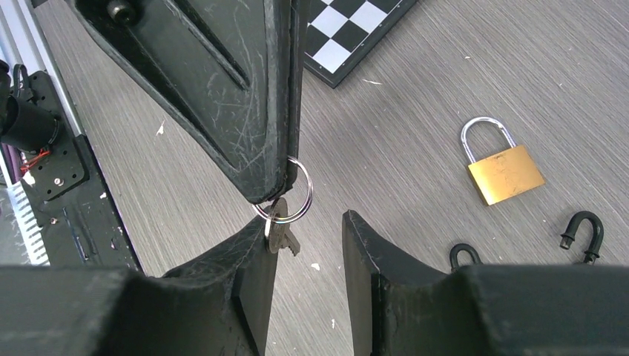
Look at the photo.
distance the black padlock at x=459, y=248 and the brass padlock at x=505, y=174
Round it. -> 10 cm
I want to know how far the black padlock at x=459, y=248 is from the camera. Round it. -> 34 cm
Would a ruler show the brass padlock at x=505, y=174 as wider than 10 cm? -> no
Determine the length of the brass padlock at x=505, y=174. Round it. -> 10 cm
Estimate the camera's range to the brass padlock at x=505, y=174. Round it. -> 35 cm
